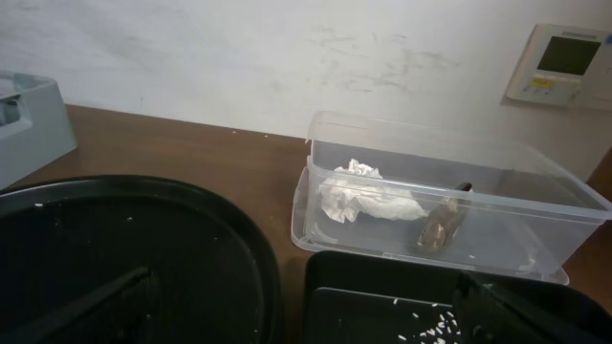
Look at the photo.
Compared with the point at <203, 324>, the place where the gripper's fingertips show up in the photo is higher.
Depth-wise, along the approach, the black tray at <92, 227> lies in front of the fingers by 8.2 inches.
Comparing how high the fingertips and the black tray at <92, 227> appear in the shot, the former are lower.
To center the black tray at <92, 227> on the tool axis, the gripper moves 9.2 inches to the left and 5.0 inches down.
